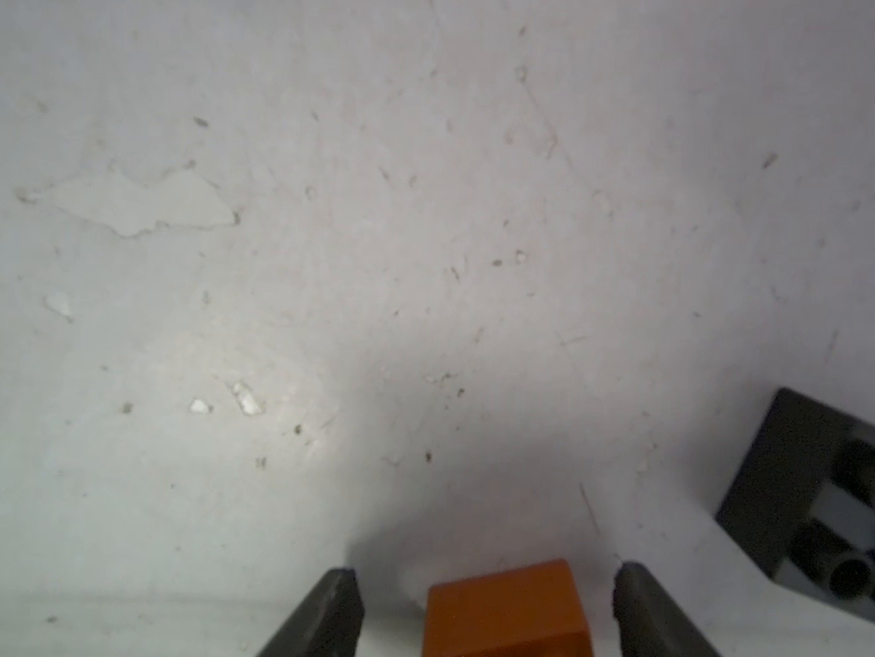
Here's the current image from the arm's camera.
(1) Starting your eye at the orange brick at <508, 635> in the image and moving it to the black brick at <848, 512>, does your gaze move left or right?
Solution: Right.
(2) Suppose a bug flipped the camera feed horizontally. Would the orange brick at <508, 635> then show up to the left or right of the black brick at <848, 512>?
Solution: Right.
